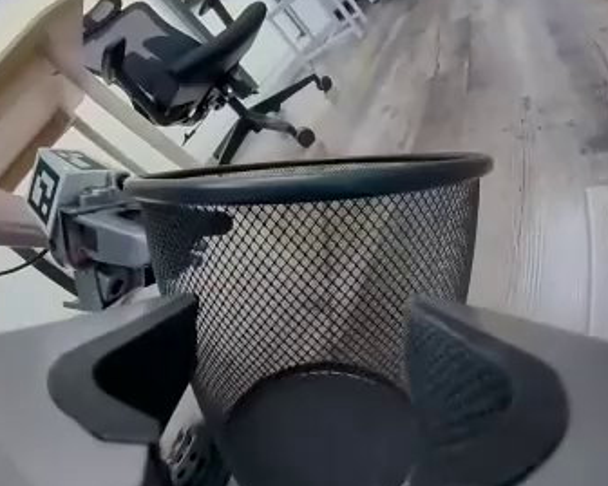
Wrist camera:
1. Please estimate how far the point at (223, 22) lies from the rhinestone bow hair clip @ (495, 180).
Not in frame.
2. Can the camera see the black office chair right now? True or false?
True.
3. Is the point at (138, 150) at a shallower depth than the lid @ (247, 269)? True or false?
Lid not found.
